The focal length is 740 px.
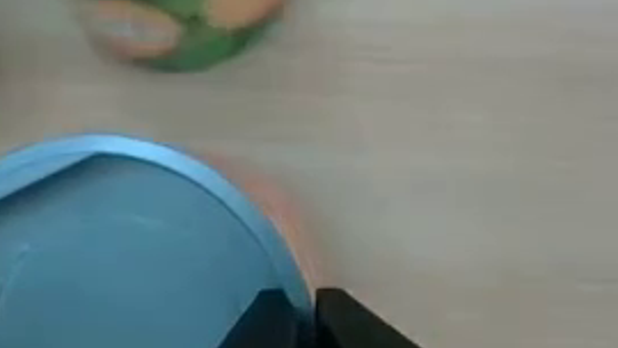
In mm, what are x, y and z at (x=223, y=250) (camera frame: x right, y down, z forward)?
(-13, 11, 110)

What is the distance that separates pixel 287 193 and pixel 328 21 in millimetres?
46

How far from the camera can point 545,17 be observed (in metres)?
0.190

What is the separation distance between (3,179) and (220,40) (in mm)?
84

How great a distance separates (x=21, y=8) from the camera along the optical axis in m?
0.197

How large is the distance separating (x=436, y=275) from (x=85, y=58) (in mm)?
105

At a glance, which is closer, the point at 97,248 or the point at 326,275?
the point at 97,248

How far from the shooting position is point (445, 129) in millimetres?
185

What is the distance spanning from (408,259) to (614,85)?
0.065 meters

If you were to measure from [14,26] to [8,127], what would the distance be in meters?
0.029

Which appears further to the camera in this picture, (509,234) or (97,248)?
(509,234)

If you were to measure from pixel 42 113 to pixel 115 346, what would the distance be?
9.9 cm

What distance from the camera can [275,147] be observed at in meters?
0.185

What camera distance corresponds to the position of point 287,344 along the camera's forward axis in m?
0.085

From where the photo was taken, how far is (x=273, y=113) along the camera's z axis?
0.614 ft

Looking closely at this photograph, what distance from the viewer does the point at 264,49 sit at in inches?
7.53

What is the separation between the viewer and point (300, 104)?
18.8cm

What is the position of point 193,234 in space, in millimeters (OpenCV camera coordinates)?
(-18, 9, 111)

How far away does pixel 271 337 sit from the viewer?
0.282 ft

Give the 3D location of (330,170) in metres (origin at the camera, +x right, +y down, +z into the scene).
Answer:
(0.005, -0.001, 0.183)
